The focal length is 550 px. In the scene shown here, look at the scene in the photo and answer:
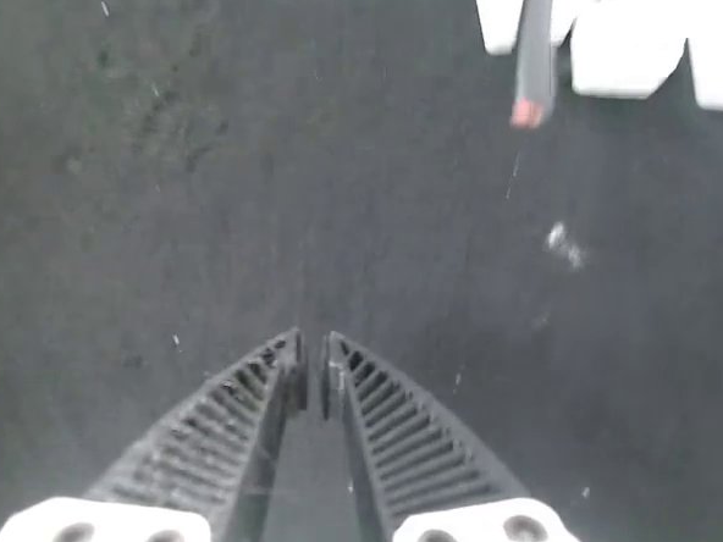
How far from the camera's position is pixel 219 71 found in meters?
0.196

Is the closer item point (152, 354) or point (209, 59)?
point (152, 354)

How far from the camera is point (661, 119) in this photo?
0.612ft

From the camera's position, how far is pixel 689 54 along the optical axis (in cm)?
19.3

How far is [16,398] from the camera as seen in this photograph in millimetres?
167

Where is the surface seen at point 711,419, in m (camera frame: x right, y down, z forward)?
(0.100, 0.042, 0.162)

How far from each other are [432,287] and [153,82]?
12.2 centimetres

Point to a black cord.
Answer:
(533, 53)

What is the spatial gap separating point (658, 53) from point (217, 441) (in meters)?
0.188

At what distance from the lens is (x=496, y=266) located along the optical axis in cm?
17.5

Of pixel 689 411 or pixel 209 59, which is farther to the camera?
pixel 209 59

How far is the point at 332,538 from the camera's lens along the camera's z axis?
6.11 inches

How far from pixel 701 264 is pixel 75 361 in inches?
7.67

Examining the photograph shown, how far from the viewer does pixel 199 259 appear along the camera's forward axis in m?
0.178

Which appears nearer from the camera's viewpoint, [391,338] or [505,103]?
[391,338]

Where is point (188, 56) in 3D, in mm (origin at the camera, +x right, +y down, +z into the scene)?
(-62, -77, 198)

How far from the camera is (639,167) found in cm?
18.2

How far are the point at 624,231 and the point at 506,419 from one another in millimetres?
70
